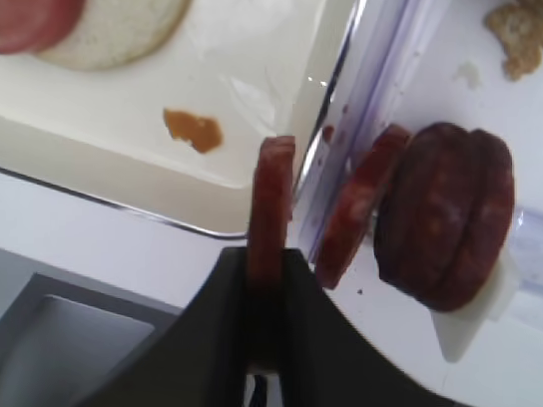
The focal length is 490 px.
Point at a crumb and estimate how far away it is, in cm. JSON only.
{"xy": [521, 30], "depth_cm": 17.1}
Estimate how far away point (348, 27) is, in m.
0.16
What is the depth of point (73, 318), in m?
0.44
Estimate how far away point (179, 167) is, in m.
0.21
